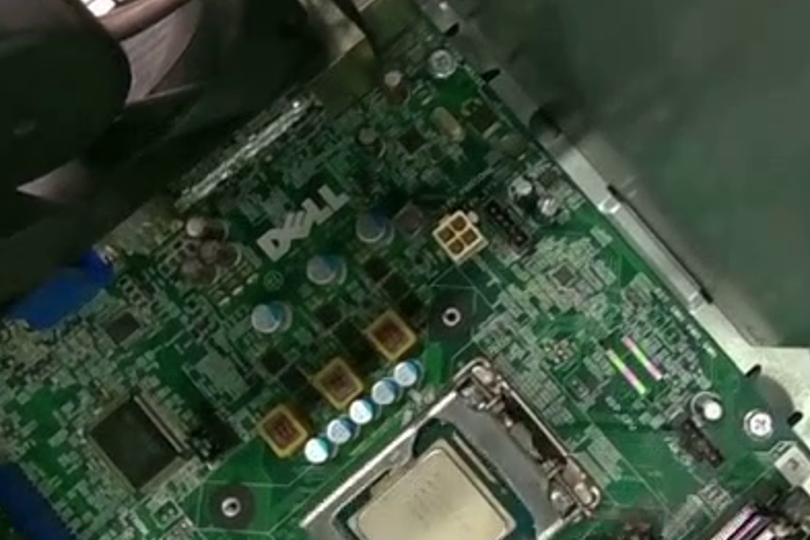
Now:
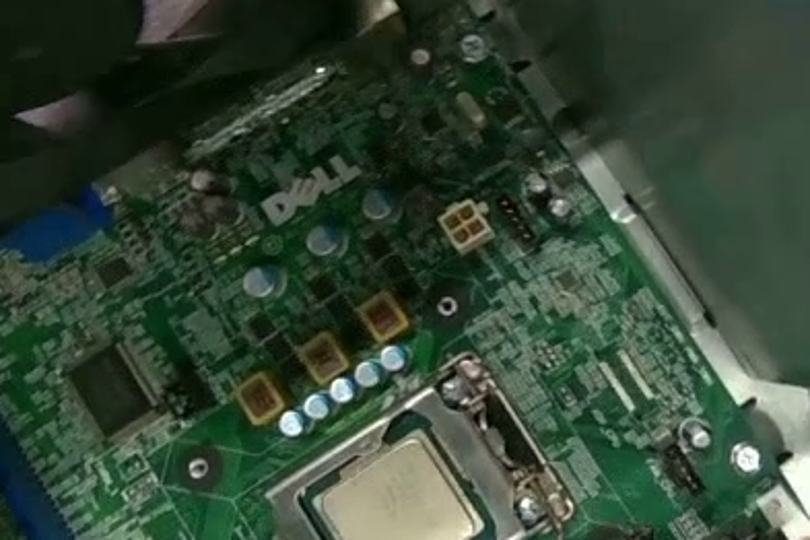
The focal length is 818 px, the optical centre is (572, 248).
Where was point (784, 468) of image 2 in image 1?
[796, 428]
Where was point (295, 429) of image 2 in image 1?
[321, 456]
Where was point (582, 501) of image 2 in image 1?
[607, 487]
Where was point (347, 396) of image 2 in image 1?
[366, 417]
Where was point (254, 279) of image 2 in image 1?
[261, 316]
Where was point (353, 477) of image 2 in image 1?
[383, 494]
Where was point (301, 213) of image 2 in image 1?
[297, 246]
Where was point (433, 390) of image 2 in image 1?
[456, 395]
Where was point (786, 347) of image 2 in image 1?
[783, 312]
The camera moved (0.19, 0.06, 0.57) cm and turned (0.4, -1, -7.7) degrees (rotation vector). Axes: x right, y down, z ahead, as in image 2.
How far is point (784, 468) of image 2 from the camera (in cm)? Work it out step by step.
Match in image 1: (796, 428)
Lens distortion: small
Without the rotation = (796, 428) rotated by (-0.4, 1, 7.7) degrees = (785, 464)
Disparity in y = 464 − 468 = -4 px, too small to triangulate
Estimated depth ≈ 22.5 cm
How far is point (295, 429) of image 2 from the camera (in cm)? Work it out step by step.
Match in image 1: (321, 456)
Lens distortion: small
Without the rotation = (321, 456) rotated by (-0.4, 1, 7.7) degrees = (310, 426)
Disparity in x = 310 − 295 = 15 px
Pixels from centre = 310 − 572 = -262 px
Depth = (focal length × move right − pixels from centre × move ahead) / disparity = (818 × 0.19 − (-262) × 0.57) / 15 = (155.42 − (-149.34)) / 15 = 304.76 / 15 = 20.3 cm
